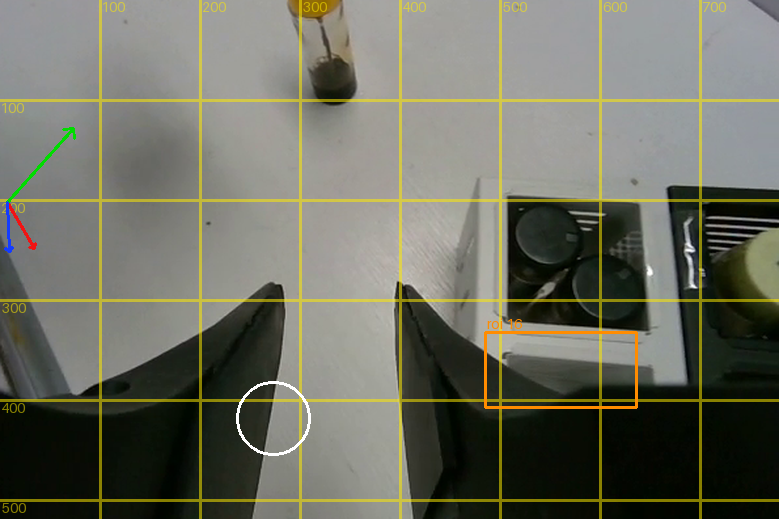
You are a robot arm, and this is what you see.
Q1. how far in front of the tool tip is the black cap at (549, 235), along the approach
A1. 0.10 m.

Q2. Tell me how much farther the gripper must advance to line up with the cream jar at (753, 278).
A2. 0.07 m.

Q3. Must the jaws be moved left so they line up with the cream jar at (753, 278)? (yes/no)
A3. No.

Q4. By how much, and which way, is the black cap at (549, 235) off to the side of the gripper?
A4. Right 0.11 m.

